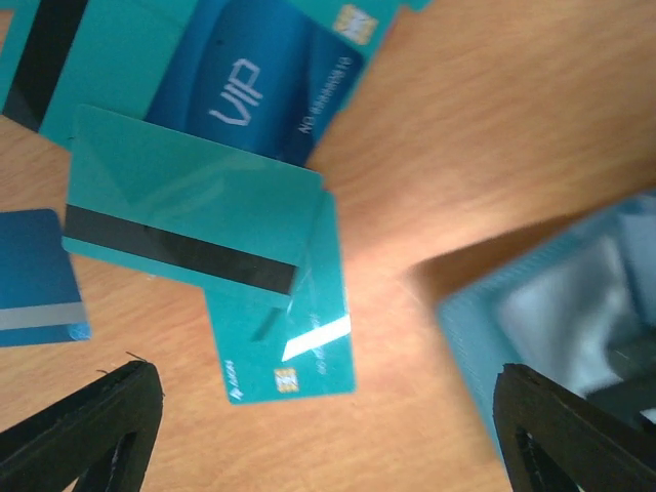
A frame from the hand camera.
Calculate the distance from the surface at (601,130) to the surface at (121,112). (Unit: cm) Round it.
16 cm or so.

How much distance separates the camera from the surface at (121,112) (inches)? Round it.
Roughly 5 in.

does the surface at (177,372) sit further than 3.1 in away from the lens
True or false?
True.

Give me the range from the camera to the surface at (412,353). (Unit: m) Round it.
I'd say 0.16 m.

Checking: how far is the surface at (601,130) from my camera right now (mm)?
Estimated at 139 mm.

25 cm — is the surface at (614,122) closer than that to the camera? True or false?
True.

